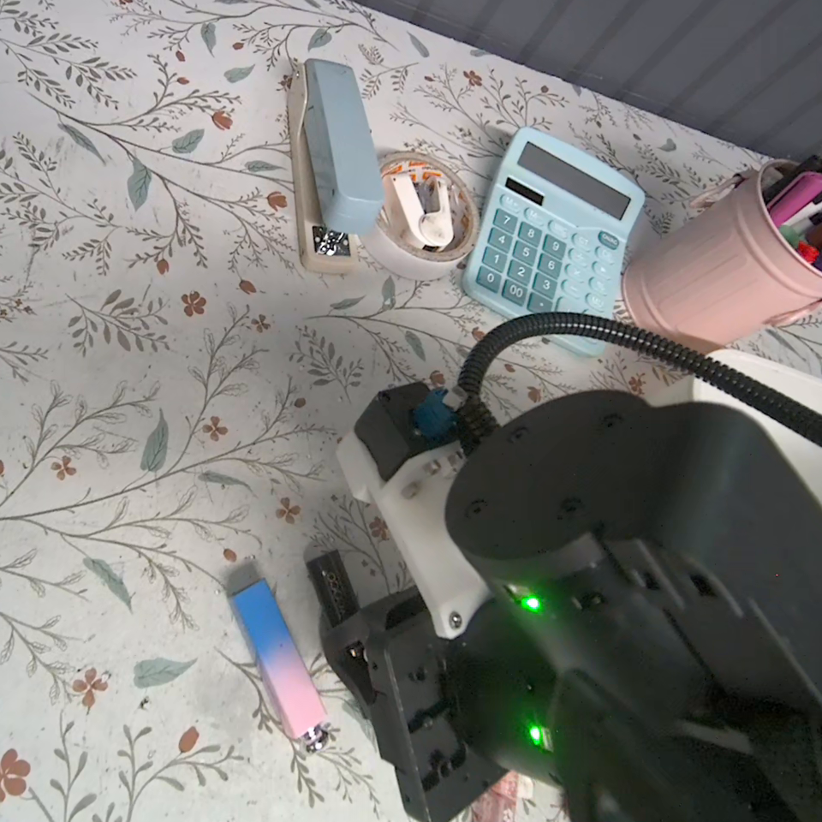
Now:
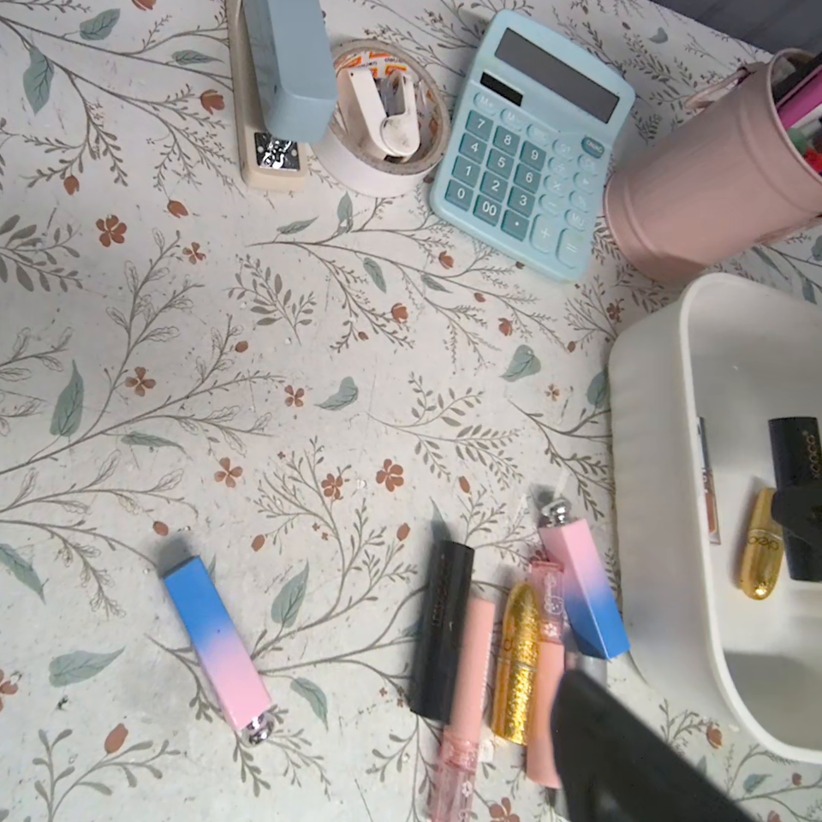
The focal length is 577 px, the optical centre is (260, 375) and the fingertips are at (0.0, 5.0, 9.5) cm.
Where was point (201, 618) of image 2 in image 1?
[264, 637]
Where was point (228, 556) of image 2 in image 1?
[287, 584]
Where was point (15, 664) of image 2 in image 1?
[106, 664]
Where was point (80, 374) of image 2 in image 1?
[165, 420]
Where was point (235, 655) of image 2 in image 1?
[295, 673]
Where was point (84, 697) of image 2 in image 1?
[162, 699]
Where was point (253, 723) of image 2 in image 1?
[309, 734]
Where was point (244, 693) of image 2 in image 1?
[303, 708]
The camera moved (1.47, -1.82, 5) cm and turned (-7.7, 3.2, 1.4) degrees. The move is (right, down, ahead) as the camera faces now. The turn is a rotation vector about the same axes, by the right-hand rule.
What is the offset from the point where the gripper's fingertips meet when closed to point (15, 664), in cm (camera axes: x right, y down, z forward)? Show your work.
In image 1: (106, 664)
Lens distortion: small
Without the rotation = (106, 664) rotated by (7.7, -3.2, -1.4) degrees = (87, 580)
Disparity in y = 580 - 664 = -84 px
Pixels from centre = 580 - 375 = 205 px
Depth = (focal length × move down - pixels from centre × move ahead) / disparity = (577 × (-1.82) - 205 × 5) / (-84) = (-1050.14 - 1025) / (-84) = -2075.14 / (-84) = 24.7 cm
Right of the camera ≈ -10.5 cm
Down from the camera ≈ 11.5 cm
From the fingertips = (right, down, depth) - fingertips = (-10.5, 11.5, 24.7) - (0.0, 5.0, 9.5) = (-10.5, 6.5, 15.2) cm
Between the fingers? no
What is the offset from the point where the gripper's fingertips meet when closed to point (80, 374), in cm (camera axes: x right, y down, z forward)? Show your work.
In image 1: (165, 420)
Lens distortion: small
Without the rotation = (165, 420) rotated by (7.7, -3.2, -1.4) degrees = (132, 345)
Disparity in x = 132 - 80 = 52 px
Pixels from centre = 132 - 260 = -128 px
Depth = (focal length × move right - pixels from centre × move ahead) / disparity = (577 × 1.47 - (-128) × 5) / 52 = (848.19 - (-640)) / 52 = 1488.19 / 52 = 28.6 cm
Right of the camera = (x - centre x) × depth / focal length = (80 - 260) × 28.6 / 577 = -8.9 cm
Down from the camera = (y - centre y) × depth / focal length = (374 - 375) × 28.6 / 577 = 0.0 cm
From the fingertips = (right, down, depth) - fingertips = (-8.9, 0.0, 28.6) - (0.0, 5.0, 9.5) = (-8.9, -5.0, 19.1) cm
Between the fingers? no
